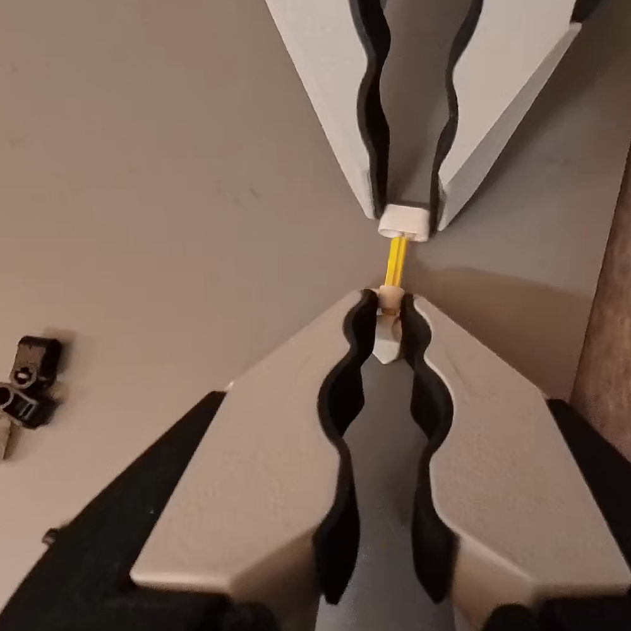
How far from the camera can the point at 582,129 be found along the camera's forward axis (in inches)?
6.28

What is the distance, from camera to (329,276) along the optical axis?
0.16 m

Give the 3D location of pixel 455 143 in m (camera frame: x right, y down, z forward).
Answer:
(0.036, -0.042, 0.125)

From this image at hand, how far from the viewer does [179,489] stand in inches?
3.10

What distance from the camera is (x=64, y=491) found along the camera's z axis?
0.15 meters

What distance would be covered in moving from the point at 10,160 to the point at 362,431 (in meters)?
0.14

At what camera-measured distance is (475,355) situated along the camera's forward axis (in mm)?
103

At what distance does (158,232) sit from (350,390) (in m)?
0.09

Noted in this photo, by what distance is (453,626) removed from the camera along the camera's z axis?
13.3cm

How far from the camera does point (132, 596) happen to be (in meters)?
0.07

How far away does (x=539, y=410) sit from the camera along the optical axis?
0.282 feet

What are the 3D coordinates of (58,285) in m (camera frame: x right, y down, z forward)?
(-0.075, -0.008, 0.168)

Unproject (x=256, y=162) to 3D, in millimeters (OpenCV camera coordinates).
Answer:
(-16, -47, 170)

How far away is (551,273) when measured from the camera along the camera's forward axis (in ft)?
0.49
